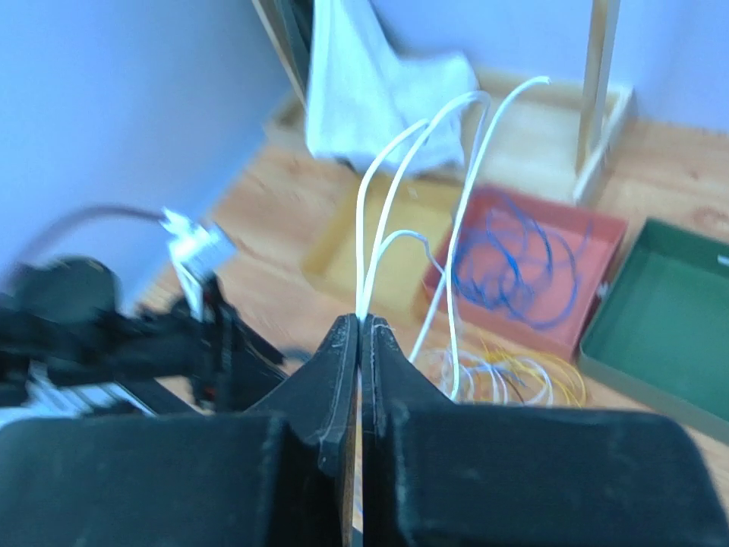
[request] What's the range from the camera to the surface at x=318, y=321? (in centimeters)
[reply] 71.3 centimetres
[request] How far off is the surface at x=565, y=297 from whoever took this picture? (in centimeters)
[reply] 63.0 centimetres
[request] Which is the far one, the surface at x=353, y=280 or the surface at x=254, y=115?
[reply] the surface at x=254, y=115
